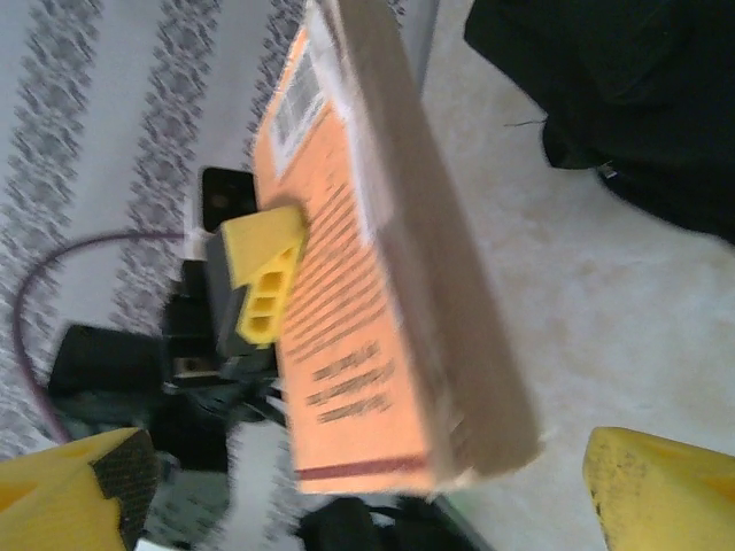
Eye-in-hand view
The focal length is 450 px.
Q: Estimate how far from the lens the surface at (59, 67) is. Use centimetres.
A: Roughly 55.0 cm.
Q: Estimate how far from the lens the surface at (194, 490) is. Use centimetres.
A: Roughly 28.5 cm.
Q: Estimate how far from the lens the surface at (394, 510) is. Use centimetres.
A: Roughly 48.2 cm.
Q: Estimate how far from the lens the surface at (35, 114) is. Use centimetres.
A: Roughly 54.7 cm.
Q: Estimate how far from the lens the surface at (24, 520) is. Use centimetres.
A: Roughly 6.1 cm.
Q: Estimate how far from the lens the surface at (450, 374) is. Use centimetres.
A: Roughly 12.2 cm.
